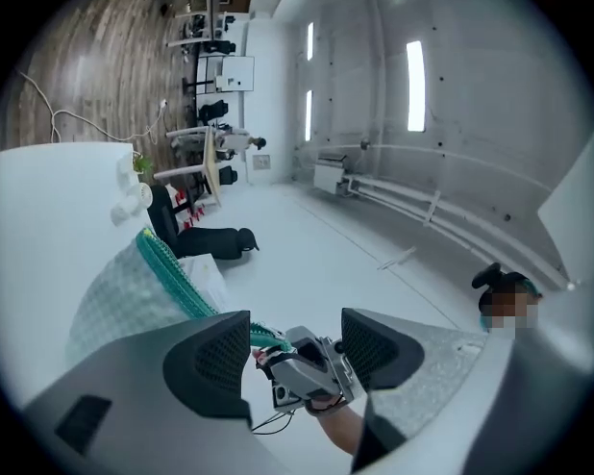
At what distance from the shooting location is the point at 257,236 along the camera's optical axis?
1.663 meters

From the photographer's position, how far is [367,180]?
193.6 cm

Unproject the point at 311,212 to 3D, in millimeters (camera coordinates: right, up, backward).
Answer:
(246, 423, -2391)

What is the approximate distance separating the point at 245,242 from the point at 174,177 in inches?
86.31

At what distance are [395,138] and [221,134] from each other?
3.101 meters

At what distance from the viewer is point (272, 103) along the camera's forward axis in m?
3.556

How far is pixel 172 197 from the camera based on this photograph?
1.147 metres

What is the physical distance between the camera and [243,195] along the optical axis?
3.300 m

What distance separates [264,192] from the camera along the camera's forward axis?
356.1 cm

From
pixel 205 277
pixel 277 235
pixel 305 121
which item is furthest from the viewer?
pixel 305 121

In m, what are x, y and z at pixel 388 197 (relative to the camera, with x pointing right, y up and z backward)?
(1.184, 0.519, -1.670)

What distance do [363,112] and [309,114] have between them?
4.151 ft

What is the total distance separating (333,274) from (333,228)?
87.5 centimetres

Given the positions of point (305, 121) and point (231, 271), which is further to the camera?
point (305, 121)

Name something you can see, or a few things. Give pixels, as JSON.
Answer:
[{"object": "pouch", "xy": [118, 293]}]

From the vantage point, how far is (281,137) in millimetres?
4192

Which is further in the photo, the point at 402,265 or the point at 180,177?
the point at 180,177

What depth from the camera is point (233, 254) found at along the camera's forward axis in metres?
1.047
